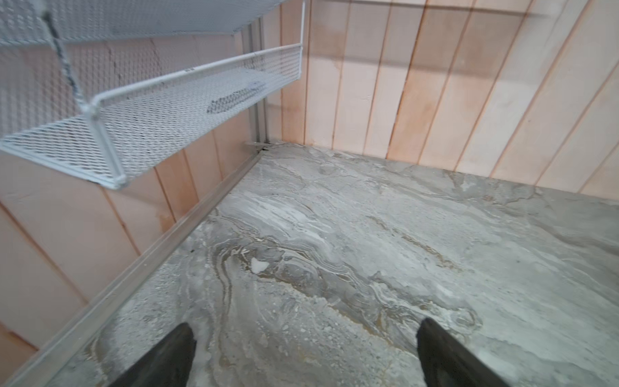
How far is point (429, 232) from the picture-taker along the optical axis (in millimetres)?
309

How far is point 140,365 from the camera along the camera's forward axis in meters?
0.068

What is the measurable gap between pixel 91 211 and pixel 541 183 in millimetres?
710

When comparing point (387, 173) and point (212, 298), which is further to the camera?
point (387, 173)

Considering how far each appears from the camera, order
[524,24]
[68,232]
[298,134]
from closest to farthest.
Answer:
[68,232]
[524,24]
[298,134]

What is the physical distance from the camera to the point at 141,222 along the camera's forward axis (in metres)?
0.303

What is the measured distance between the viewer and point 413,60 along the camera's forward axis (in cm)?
41.2

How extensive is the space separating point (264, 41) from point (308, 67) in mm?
94

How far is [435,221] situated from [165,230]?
0.400 meters

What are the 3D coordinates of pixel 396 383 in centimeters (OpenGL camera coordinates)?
(6.9, -14.0, -17.6)

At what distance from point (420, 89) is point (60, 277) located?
0.564 meters

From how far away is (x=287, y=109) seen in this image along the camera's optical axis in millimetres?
516

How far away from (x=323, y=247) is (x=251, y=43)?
37.1cm

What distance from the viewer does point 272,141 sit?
0.545 meters

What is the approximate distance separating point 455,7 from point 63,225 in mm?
575

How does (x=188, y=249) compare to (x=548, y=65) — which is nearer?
(x=188, y=249)

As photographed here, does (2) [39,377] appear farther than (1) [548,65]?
No

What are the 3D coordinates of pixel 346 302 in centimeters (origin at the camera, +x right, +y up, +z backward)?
(3.6, -10.2, -22.6)

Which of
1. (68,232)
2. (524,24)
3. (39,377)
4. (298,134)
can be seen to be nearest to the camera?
(39,377)

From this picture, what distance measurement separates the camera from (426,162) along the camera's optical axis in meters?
0.487

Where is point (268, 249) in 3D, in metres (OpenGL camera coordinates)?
(-0.050, -0.064, -0.273)

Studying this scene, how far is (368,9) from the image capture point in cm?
39.7

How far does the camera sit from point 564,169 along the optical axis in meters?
0.425
